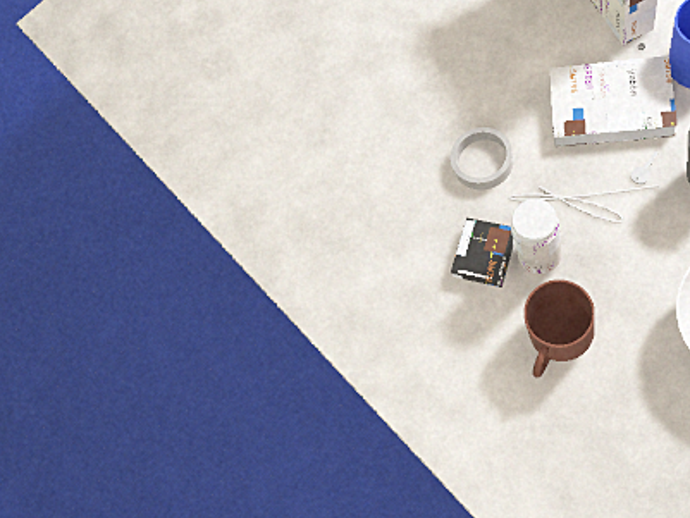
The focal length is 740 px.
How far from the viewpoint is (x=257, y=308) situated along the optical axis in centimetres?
192.4

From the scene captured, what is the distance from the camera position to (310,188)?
3.853ft

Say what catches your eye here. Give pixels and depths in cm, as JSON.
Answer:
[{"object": "book", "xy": [613, 102], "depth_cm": 103.4}]

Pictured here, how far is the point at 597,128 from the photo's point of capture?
102.8 centimetres

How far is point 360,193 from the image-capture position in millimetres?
1144

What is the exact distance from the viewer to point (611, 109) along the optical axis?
1.031m

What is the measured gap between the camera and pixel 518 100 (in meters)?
1.116
